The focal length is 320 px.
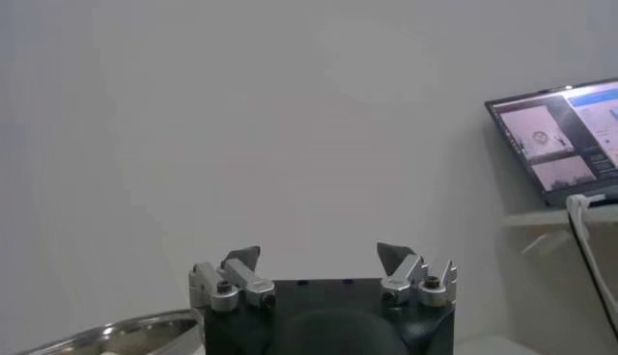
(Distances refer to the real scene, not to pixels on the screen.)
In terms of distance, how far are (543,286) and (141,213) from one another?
880 millimetres

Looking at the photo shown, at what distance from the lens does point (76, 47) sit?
2.208 ft

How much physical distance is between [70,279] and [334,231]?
20.94 inches

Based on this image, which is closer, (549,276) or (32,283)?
(32,283)

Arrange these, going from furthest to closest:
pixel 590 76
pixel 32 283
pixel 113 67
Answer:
pixel 590 76
pixel 113 67
pixel 32 283

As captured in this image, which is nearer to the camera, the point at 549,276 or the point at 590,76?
the point at 549,276

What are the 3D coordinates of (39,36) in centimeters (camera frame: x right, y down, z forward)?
(-57.6, -31.1, 66.8)

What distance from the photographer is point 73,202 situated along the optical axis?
0.633 metres

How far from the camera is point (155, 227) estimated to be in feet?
2.110

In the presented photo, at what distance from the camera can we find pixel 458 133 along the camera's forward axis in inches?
28.89

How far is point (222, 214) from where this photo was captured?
659 millimetres

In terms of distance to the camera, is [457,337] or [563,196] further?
[457,337]

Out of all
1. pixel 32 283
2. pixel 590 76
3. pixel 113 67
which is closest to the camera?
pixel 32 283

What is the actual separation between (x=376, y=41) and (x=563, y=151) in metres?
0.468

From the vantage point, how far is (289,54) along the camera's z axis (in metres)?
0.718

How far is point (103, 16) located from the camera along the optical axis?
687 mm

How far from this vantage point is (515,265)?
27.64 inches

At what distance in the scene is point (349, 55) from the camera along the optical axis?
0.732m

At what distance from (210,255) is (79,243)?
25.6cm

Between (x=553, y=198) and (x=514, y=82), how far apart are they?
1.045ft

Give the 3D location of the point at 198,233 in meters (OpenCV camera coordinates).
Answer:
(-0.230, 0.104, 0.650)

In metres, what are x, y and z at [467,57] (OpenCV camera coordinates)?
(0.379, -0.304, 0.764)

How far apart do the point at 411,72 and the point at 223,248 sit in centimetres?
57.9
